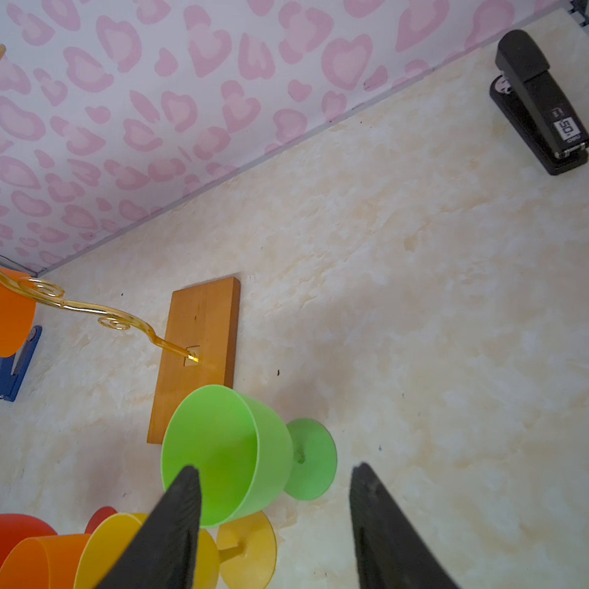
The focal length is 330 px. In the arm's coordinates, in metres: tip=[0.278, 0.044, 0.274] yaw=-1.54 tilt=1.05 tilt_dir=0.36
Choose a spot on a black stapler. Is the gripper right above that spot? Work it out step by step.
Black stapler: pixel (527, 94)
Going straight down, the gripper lands at: (412, 483)
Error right in the picture ≈ 0.186 m
Error up in the picture ≈ 0.331 m
Picture right, in the arm's axes = (cos(yaw), sin(yaw)) = (cos(-1.54), sin(-1.54)) = (0.031, -1.000)
Picture up, in the arm's axes = (-sin(yaw), cos(yaw)) = (1.000, 0.031)
Move = error right × picture right + error up × picture up = 0.186 × (0.031, -1.000) + 0.331 × (1.000, 0.031) = (0.337, -0.176) m
Target = tip + move = (0.278, 0.044) + (0.337, -0.176) = (0.615, -0.132) m
Length of the move = √(0.337² + (-0.176)²) = 0.380 m
Lined up (within 0.02 m)? 0.380 ≥ 0.02, so no
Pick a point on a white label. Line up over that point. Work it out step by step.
White label: pixel (566, 125)
Going straight down, the gripper lands at: (412, 483)
Error right in the picture ≈ 0.203 m
Error up in the picture ≈ 0.283 m
Picture right, in the arm's axes = (cos(yaw), sin(yaw)) = (cos(-1.54), sin(-1.54)) = (0.031, -1.000)
Picture up, in the arm's axes = (-sin(yaw), cos(yaw)) = (1.000, 0.031)
Move = error right × picture right + error up × picture up = 0.203 × (0.031, -1.000) + 0.283 × (1.000, 0.031) = (0.289, -0.194) m
Target = tip + move = (0.278, 0.044) + (0.289, -0.194) = (0.567, -0.150) m
Length of the move = √(0.289² + (-0.194)²) = 0.348 m
Lined up to begin with (within 0.02 m)? 0.348 ≥ 0.02, so no
